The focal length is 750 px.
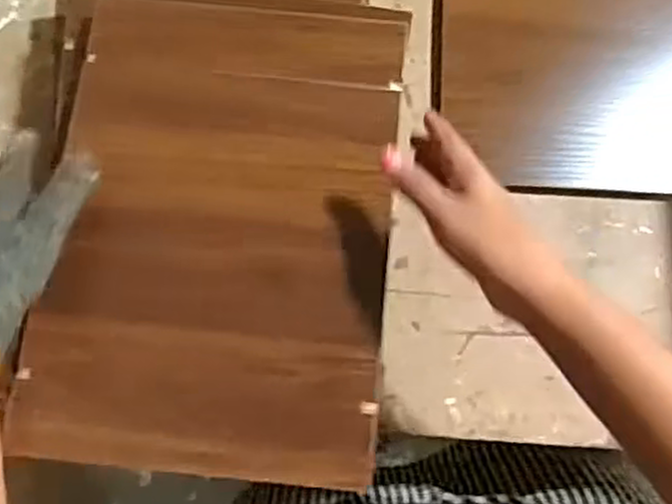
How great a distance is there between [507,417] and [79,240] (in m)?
0.354

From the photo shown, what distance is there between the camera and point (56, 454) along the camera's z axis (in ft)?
1.621

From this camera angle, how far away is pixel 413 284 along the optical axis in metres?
0.631

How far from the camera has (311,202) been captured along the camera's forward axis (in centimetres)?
52.4

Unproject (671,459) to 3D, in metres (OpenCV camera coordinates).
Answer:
(0.179, 0.109, 0.412)

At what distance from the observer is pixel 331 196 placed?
20.59 inches

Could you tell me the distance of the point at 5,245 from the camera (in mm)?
457

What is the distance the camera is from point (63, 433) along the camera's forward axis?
0.497 metres

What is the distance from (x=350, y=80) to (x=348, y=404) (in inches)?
8.96

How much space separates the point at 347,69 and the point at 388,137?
0.061m

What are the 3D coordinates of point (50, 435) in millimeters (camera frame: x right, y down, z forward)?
(-182, 115, 496)

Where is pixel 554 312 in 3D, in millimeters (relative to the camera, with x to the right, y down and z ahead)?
(122, 32, 426)

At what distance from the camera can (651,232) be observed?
64.6 cm

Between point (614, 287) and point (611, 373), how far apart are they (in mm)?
226

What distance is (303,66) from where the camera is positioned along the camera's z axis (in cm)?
54.6

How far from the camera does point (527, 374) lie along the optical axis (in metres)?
0.618
